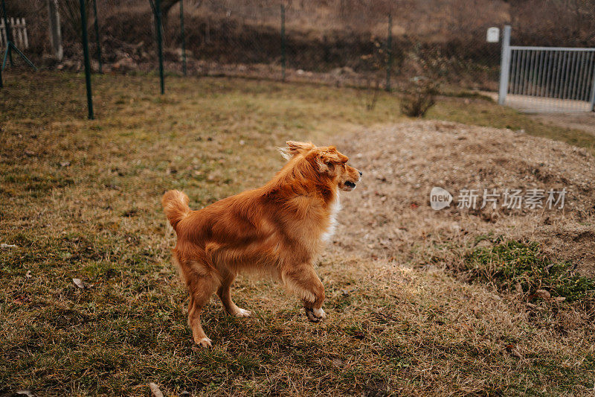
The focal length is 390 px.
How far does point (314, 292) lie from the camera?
9.63ft

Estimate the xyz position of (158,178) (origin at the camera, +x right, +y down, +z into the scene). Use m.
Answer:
(-2.19, -0.32, 6.17)

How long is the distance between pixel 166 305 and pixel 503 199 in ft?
14.1

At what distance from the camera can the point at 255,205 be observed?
2.97 meters

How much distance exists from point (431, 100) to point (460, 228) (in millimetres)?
7290

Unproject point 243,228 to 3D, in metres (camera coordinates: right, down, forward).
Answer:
(-0.40, 0.22, 2.93)

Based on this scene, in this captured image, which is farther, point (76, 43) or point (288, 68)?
point (288, 68)

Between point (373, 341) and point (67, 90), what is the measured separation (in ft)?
32.3

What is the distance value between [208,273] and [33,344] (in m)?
1.34

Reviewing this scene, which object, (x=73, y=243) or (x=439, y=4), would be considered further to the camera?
(x=439, y=4)

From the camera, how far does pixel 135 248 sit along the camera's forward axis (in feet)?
14.0

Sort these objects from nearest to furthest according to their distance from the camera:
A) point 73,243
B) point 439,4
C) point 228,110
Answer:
point 73,243 → point 228,110 → point 439,4

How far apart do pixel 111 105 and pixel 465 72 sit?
13.7m

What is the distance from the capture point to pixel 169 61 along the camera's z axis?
15.7m

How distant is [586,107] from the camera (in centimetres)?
1034

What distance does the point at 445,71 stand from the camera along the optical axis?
11070mm

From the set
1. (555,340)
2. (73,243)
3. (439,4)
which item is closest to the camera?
(555,340)

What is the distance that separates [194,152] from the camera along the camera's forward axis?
290 inches

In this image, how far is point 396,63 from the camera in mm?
17344

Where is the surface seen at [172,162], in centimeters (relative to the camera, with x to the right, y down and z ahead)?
(-217, -62, 682)

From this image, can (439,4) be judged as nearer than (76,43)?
No

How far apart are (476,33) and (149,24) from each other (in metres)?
14.4

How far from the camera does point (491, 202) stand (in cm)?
514
